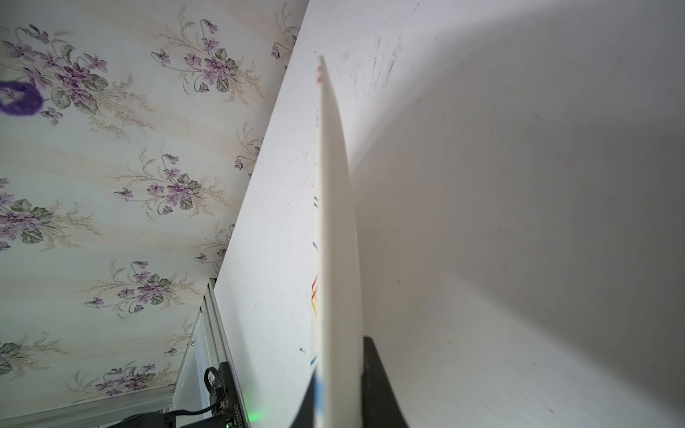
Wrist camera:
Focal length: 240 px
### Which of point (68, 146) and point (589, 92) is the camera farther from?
point (68, 146)

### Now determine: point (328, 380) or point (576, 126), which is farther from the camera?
point (576, 126)

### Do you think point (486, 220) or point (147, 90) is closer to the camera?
point (486, 220)

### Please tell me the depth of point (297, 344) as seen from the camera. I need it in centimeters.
27.3 cm

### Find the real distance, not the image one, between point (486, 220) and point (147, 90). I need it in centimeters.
53.1 cm

